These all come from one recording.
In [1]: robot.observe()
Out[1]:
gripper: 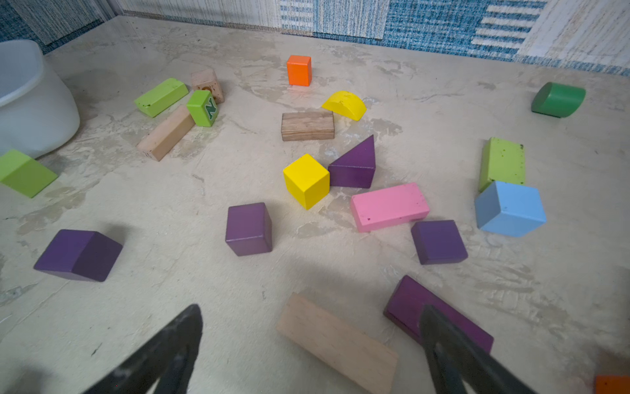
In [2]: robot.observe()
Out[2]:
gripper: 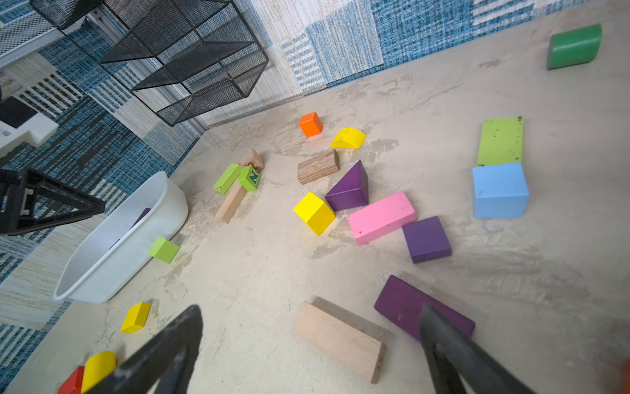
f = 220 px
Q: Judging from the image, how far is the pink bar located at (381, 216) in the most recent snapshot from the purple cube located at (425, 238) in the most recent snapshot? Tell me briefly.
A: Straight line: 0.044 m.
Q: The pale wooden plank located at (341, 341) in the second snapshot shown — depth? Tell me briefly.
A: Roughly 0.171 m.
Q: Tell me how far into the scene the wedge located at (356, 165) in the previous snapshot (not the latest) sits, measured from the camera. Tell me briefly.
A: Looks like 0.196 m.
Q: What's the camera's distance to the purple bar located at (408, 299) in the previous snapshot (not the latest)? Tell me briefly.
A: Roughly 0.151 m from the viewpoint.
